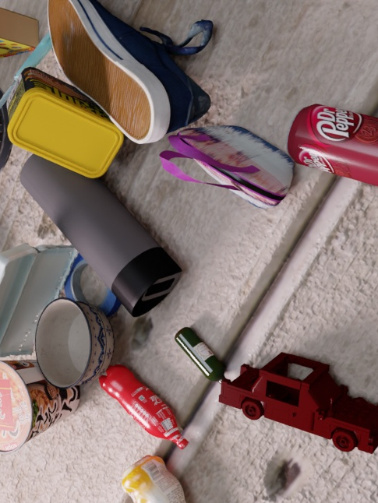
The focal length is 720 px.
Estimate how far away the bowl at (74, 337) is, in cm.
92.1
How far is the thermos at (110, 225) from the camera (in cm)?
90.2
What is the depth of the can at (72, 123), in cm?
87.8
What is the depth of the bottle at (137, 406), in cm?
90.5
